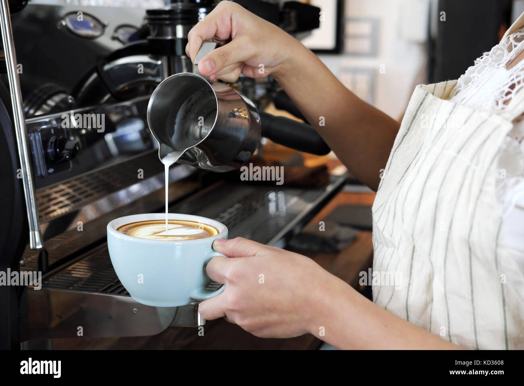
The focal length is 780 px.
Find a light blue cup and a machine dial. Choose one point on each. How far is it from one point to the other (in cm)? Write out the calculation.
Light blue cup: pixel (163, 262), depth ≈ 69.9 cm
Machine dial: pixel (62, 149), depth ≈ 88.2 cm
Difference across the image ≈ 17.7 cm
Depth difference = 88.2 − 69.9 = 18.3 cm
Straight-line distance = √(difference across the image² + depth difference²) = √(17.7² + 18.3²) = 25.5 cm
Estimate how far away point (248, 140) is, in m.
0.837
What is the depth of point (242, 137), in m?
0.821
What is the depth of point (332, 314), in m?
0.724
